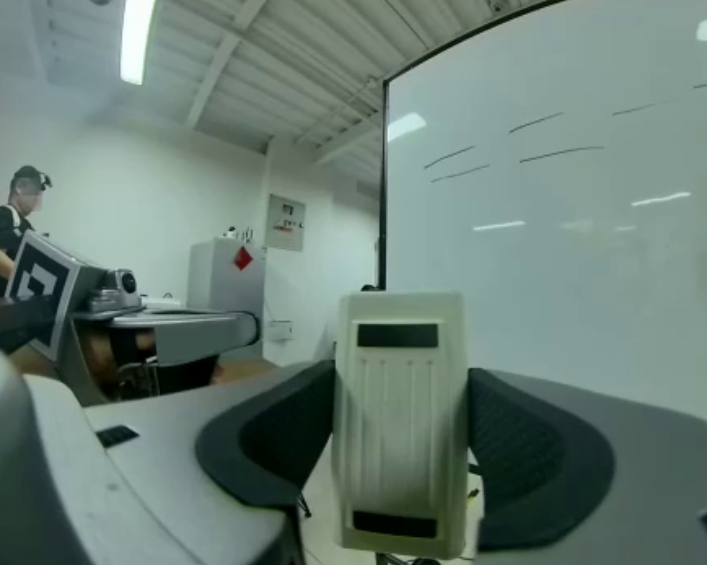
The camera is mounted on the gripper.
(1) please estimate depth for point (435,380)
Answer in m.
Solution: about 0.085 m
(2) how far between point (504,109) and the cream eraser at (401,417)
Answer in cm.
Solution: about 47.4 cm
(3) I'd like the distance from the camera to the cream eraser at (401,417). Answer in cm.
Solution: about 8.5 cm
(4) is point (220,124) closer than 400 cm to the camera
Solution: yes
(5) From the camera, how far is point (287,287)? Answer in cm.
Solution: about 274.5 cm
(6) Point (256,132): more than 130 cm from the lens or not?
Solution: yes
